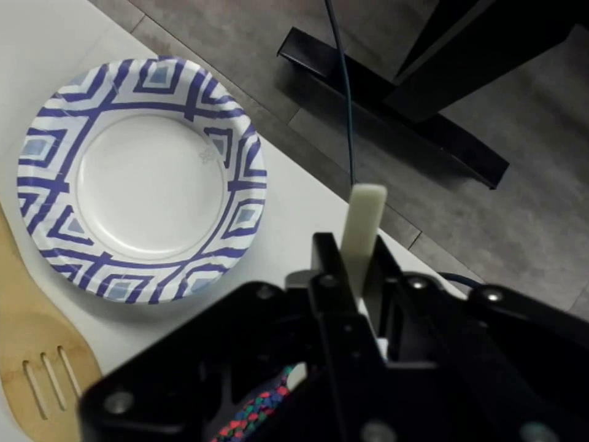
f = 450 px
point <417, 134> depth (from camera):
108.3 cm.
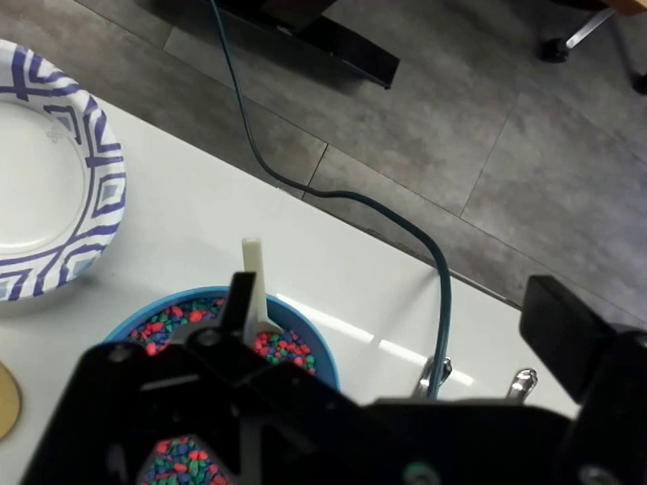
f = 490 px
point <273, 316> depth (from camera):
34.1 cm.
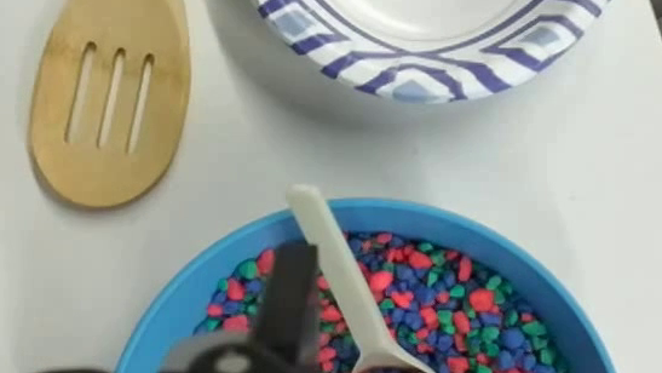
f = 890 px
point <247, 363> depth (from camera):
11.6 cm.
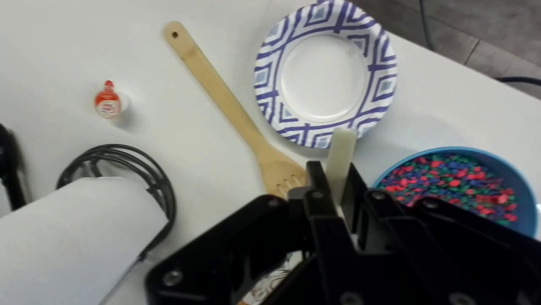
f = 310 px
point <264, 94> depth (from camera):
34.6 cm.
